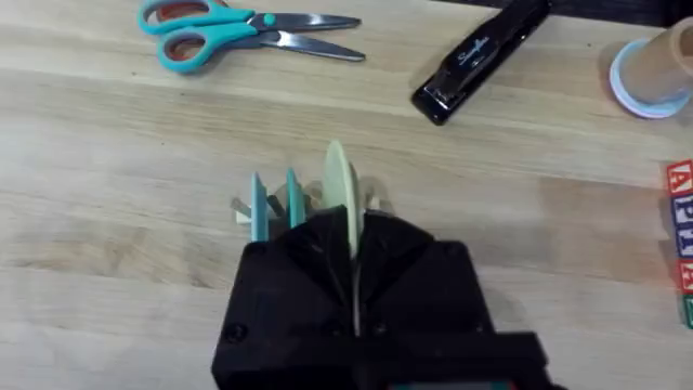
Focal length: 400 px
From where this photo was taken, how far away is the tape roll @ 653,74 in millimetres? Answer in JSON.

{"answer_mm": 359}

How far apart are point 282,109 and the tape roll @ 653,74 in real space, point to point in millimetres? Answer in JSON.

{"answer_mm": 343}

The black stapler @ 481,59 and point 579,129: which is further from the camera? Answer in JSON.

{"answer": "point 579,129"}

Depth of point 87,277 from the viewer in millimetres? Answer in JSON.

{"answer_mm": 343}

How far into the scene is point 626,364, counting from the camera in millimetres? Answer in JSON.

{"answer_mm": 346}

